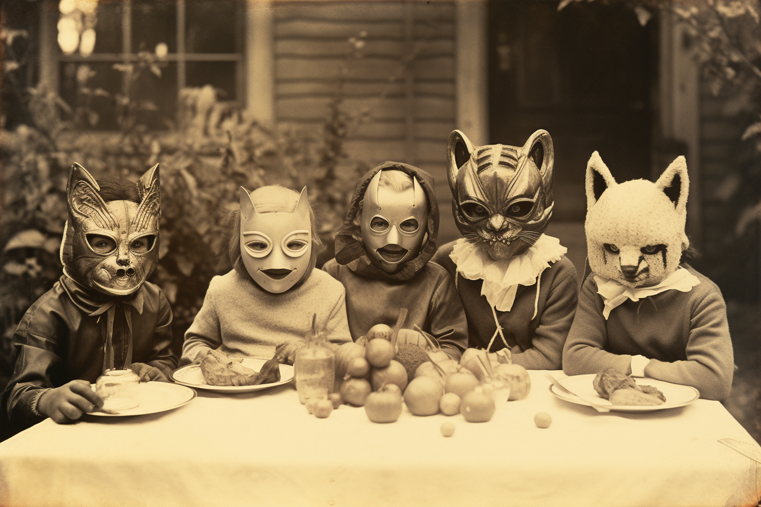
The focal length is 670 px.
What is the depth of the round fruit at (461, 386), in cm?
202.0
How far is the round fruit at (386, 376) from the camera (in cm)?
204.5
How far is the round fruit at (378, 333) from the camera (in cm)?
215.6
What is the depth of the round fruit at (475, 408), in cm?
193.9
